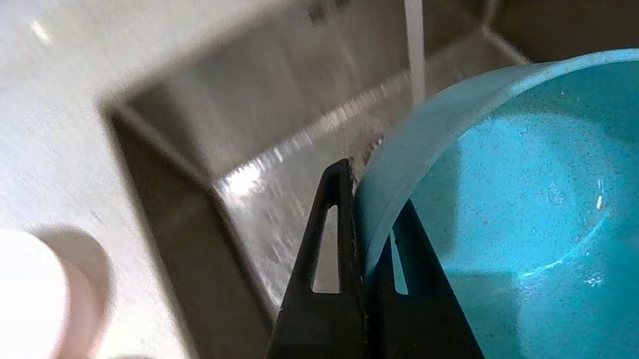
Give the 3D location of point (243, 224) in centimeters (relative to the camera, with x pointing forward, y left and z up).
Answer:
(51.9, 9.9, -6.0)

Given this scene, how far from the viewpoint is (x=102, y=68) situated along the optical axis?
1.334ft

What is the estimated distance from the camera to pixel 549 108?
0.141m

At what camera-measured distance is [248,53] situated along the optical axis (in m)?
0.421

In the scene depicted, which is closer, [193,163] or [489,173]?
[489,173]

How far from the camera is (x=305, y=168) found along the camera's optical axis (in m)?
0.545

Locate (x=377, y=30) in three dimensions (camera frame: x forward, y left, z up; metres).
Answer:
(0.479, -0.069, 0.178)

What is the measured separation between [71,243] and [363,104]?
1.302 ft

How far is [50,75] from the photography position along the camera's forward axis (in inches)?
16.38

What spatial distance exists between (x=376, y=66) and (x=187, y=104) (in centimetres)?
24.5

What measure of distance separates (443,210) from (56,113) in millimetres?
392

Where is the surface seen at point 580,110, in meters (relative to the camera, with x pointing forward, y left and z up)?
(0.138, -0.090, 0.024)

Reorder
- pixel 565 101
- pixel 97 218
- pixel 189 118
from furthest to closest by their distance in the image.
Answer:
pixel 189 118, pixel 97 218, pixel 565 101

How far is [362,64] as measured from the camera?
512 millimetres

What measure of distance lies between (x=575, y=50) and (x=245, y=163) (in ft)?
1.418

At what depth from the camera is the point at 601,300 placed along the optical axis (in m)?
0.153

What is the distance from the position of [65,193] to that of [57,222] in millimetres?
27

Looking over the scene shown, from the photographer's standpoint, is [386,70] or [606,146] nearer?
[606,146]

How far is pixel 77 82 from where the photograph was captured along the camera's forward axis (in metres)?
0.405

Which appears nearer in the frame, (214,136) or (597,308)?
(597,308)

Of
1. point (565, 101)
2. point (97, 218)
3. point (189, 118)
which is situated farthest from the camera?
point (189, 118)

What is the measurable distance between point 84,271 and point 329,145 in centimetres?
33.9

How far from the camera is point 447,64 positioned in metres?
0.570
